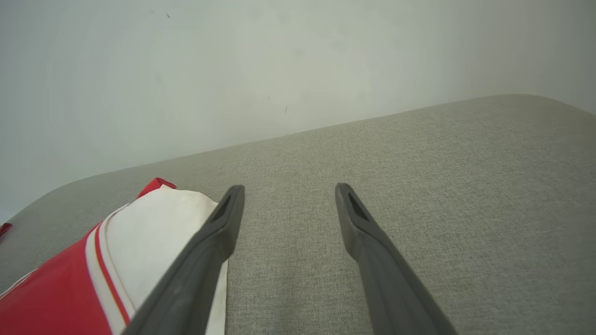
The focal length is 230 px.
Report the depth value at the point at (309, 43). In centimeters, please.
43.4 cm.
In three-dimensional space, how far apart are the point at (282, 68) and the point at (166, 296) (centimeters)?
46.7 cm.
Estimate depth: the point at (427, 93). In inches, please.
18.4 in.
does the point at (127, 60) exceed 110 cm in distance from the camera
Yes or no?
No.
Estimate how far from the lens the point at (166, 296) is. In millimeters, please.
58 mm.
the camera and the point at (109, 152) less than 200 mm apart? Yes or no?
No.
